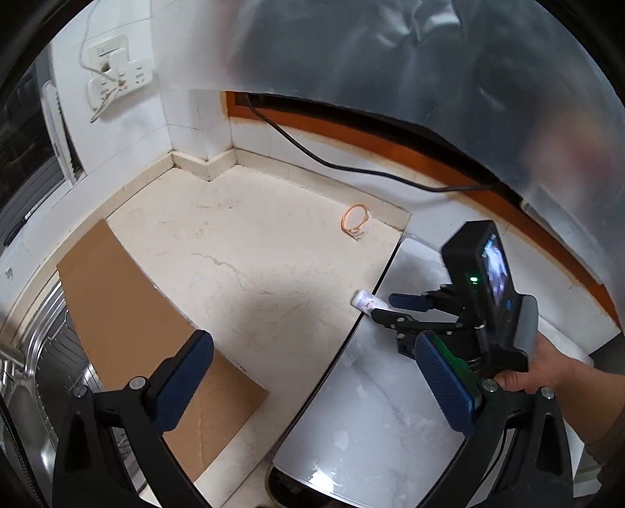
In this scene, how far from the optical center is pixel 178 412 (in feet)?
0.227

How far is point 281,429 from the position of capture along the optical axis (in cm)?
21.3

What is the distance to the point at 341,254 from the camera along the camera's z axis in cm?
36.0

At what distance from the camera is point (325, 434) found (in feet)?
0.701

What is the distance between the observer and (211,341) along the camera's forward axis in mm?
104

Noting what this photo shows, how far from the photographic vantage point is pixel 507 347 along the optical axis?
12.3cm

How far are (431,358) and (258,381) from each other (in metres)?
0.211

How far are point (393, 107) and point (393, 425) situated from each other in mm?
356

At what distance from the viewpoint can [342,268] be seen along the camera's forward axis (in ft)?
1.133

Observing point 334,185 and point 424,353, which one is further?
point 334,185

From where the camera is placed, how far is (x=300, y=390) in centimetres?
24.1

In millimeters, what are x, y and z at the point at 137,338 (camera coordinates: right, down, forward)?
(-232, 97, 248)

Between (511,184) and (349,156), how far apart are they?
244 millimetres

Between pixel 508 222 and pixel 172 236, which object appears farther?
pixel 172 236

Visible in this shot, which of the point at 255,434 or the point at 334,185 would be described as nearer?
the point at 255,434

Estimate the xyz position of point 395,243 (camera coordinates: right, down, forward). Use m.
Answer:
(0.136, -0.037, 0.381)

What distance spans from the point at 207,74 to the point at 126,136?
0.932 feet
